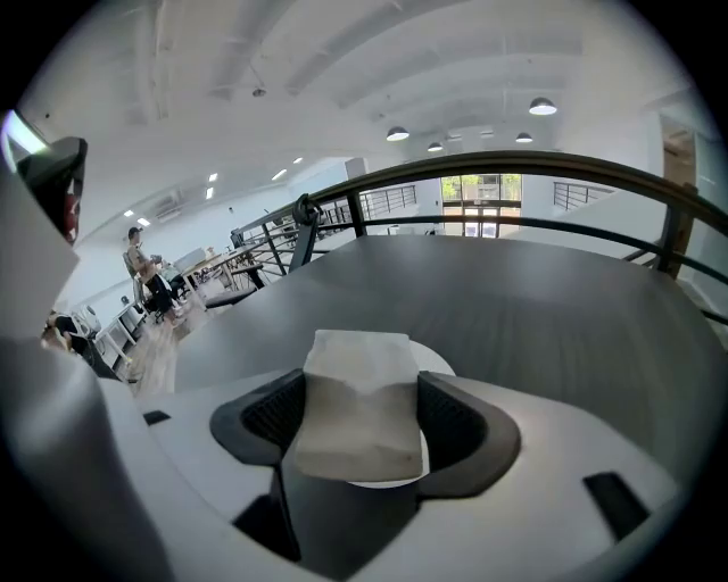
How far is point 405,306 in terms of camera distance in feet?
0.984

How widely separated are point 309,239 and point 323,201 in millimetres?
321

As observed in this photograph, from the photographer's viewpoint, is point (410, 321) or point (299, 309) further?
point (299, 309)

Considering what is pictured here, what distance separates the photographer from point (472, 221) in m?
0.640

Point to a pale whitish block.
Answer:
(355, 431)

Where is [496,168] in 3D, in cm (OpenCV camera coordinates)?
(43.6, -40.1, 41.7)

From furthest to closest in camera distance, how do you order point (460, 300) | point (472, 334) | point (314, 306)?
point (314, 306), point (460, 300), point (472, 334)

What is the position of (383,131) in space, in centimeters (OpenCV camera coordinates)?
(64.5, -529.7, 453.9)

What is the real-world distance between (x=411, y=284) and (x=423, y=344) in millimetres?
166

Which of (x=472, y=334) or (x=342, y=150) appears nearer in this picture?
(x=472, y=334)

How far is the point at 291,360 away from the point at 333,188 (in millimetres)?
904

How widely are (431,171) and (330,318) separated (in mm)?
644

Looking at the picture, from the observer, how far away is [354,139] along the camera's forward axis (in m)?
4.100

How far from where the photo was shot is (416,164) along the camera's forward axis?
1.871 ft

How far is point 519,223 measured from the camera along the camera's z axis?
49.3 centimetres

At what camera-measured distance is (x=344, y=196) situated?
86.6 centimetres

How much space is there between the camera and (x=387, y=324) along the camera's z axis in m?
0.268

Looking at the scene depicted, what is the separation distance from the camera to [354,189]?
2.609 ft
